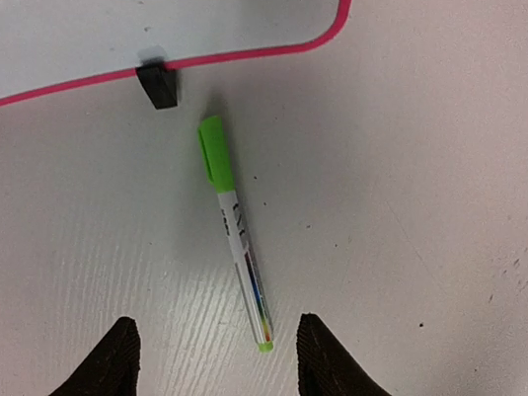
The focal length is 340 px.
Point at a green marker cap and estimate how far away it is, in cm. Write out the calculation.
Location: (213, 144)
Edges: (207, 118), (224, 192)
Span in the image = sqrt((224 - 207)^2 + (192 - 118)^2) = 76 px
True span ≈ 4.5 cm
Distance from the camera = focal length * true span / span in the image = 340 * 4.5 / 76 = 20.1 cm
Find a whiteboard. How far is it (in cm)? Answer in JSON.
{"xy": [27, 10], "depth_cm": 13.0}
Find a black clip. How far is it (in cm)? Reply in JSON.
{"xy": [159, 82], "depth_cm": 17.9}
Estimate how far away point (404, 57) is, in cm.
19.6
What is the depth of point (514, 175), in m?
0.183
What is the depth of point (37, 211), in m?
0.209
